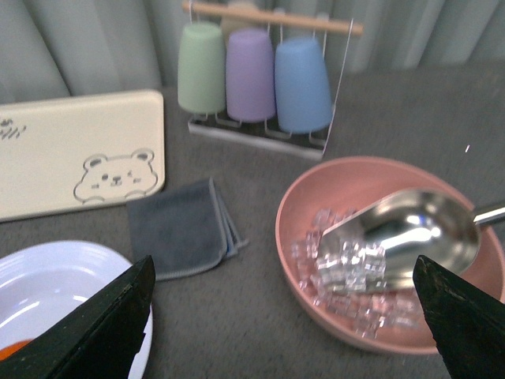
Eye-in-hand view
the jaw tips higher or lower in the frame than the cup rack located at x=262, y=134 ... Lower.
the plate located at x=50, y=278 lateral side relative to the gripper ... Left.
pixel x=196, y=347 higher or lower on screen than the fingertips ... Lower.
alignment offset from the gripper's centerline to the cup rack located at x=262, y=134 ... 0.6 centimetres right; 10.4 centimetres down.
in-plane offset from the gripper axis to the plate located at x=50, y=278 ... 23.0 centimetres left; 18.1 centimetres down.
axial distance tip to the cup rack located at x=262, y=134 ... 41.6 centimetres.
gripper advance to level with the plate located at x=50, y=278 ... 17.1 centimetres.
